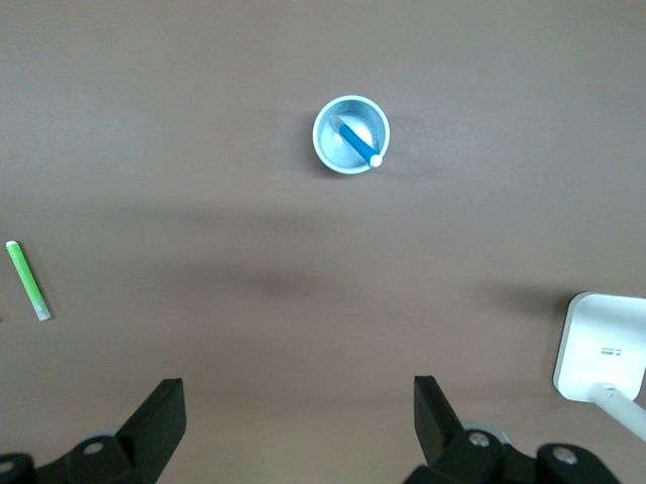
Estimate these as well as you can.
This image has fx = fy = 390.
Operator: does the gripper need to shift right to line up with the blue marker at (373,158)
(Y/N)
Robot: Y
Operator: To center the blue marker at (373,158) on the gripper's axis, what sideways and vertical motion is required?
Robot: right 2.7 inches / up 4.8 inches
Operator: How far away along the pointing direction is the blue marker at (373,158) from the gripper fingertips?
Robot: around 11.6 inches
